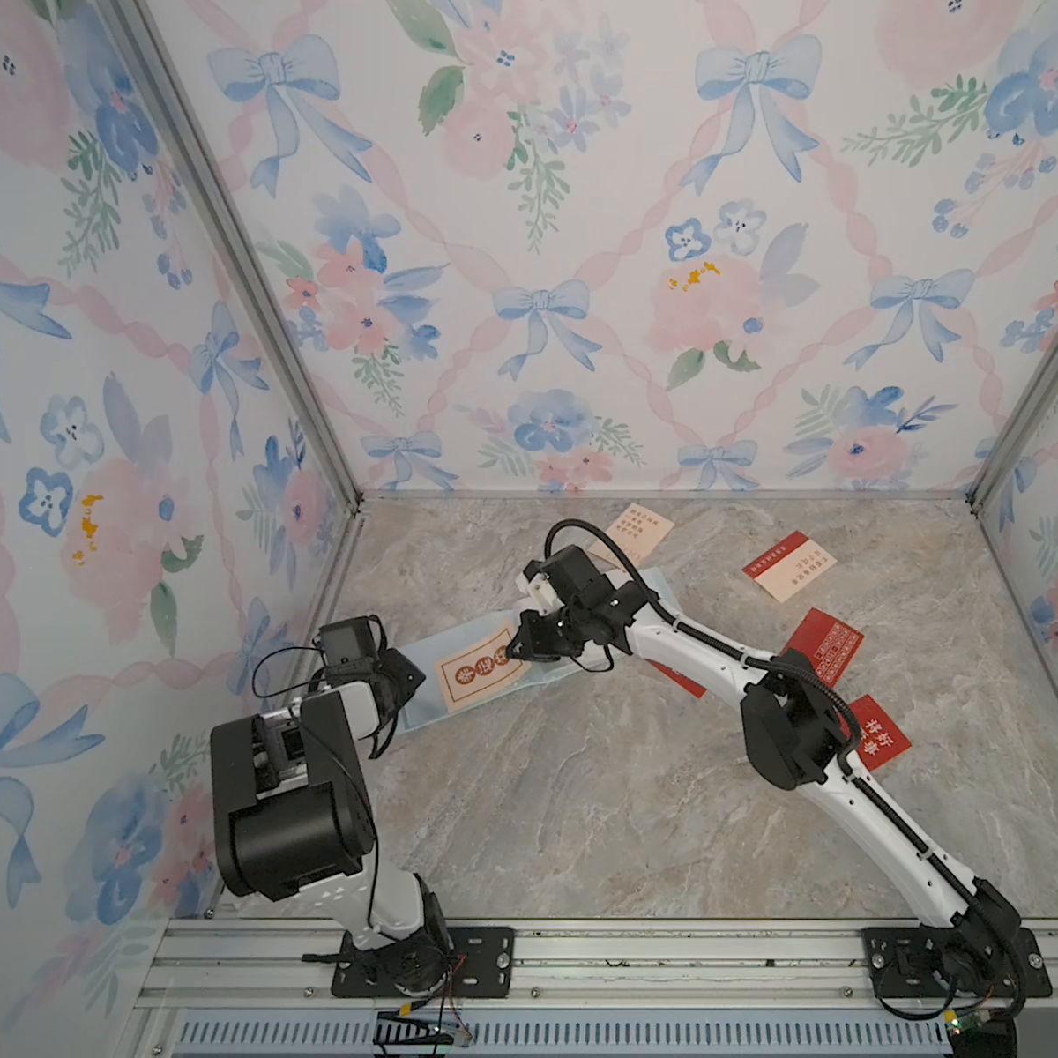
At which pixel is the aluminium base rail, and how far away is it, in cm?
(174, 965), 76.5 cm
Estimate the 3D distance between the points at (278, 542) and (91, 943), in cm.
55.3
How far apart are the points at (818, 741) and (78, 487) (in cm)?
77.3
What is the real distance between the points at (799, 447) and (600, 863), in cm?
77.1
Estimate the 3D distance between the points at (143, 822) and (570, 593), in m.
0.539
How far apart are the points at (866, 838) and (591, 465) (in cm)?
77.7
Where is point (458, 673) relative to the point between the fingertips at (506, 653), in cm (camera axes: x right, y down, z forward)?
-7.4, 3.0, 0.5
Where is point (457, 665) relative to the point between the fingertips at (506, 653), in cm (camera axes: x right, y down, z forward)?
-7.7, 1.9, 1.3
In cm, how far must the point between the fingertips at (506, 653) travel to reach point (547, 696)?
8.9
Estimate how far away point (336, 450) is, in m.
1.175
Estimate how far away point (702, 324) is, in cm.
100.5
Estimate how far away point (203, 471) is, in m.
0.848
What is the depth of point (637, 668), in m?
1.006
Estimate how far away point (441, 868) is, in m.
0.825
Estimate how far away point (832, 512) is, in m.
1.214
